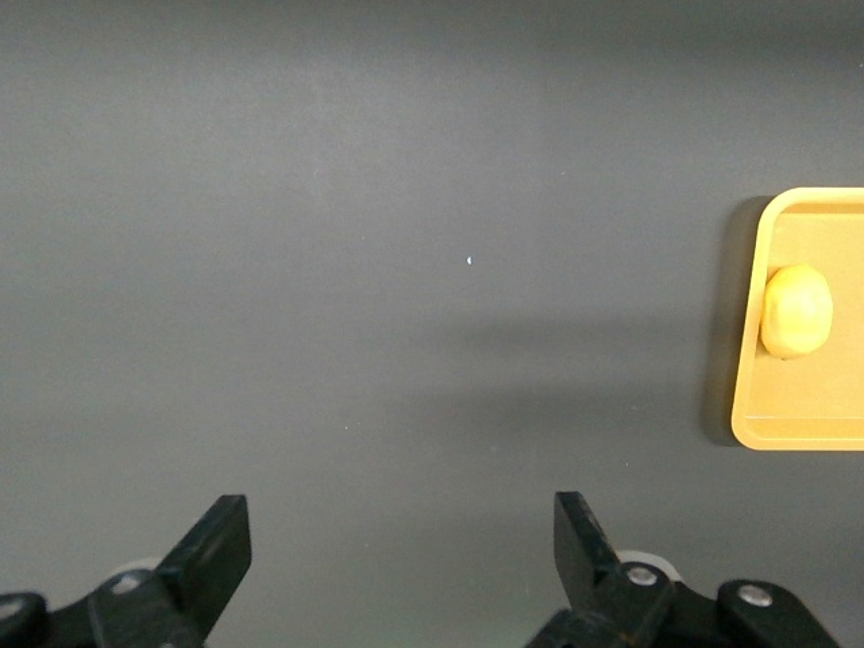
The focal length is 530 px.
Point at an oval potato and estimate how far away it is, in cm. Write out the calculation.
Position in the image: (794, 309)
Endpoints: (797, 265), (797, 357)
Apparent span = 357 − 265 = 92 px
Actual span ≈ 8.7 cm
Depth = focal length × actual span / apparent span = 530 × 8.7 / 92 = 50.1 cm
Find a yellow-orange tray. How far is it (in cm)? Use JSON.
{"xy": [756, 290], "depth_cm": 50.0}
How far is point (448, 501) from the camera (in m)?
0.579
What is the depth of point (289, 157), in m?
0.495
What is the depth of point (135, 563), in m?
0.585
